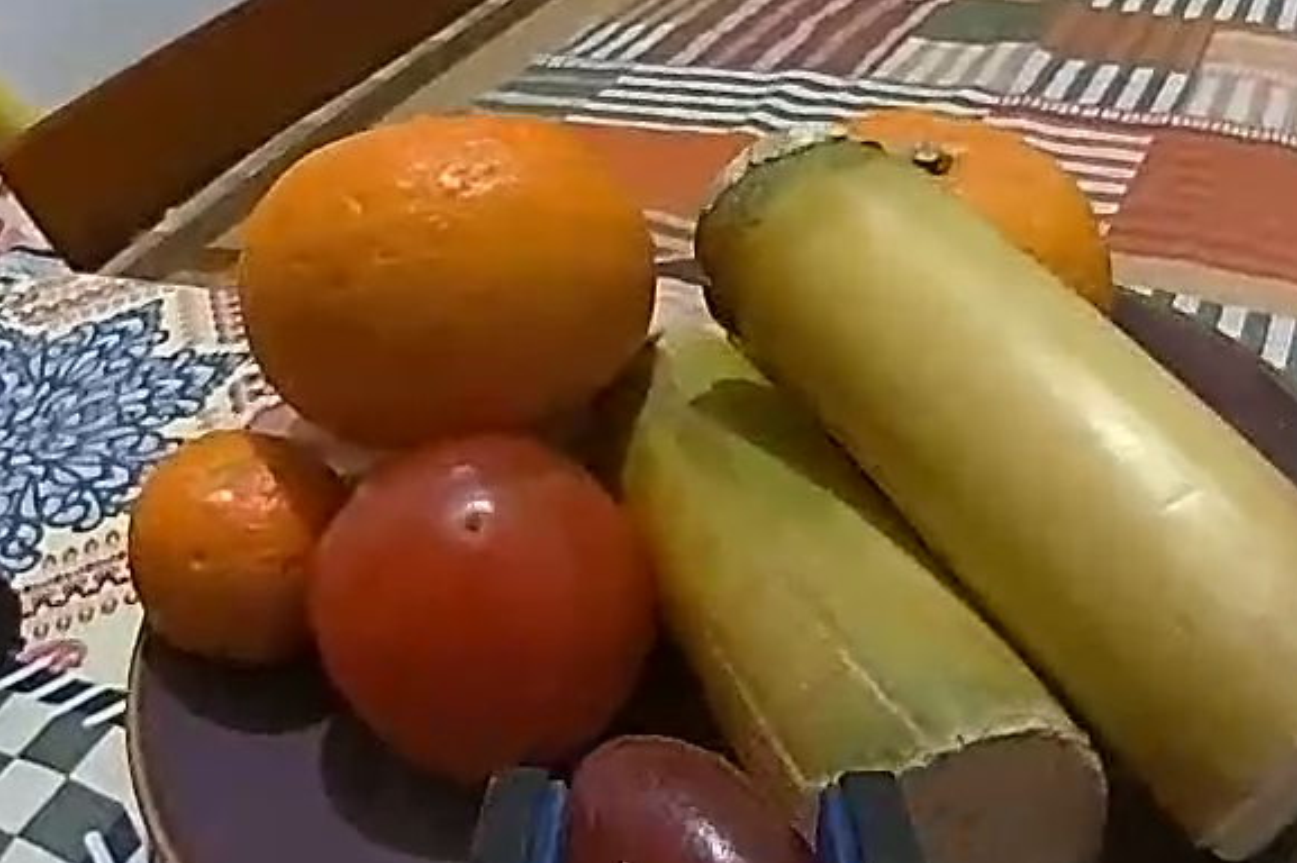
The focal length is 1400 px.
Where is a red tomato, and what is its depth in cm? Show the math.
Position in the image: (486, 587)
Opposite edges: (321, 654), (643, 556)
Span in pixels = √((643 − 321)² + (654 − 556)²) = 337 px
Real span ≈ 4.6 cm
Distance = focal length × real span ÷ span in pixels = 1400 × 4.6 ÷ 337 = 19.1 cm
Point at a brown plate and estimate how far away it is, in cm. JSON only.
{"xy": [286, 821], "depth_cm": 18.8}
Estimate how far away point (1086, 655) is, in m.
0.14
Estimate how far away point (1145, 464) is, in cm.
14.6
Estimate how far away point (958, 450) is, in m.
0.16
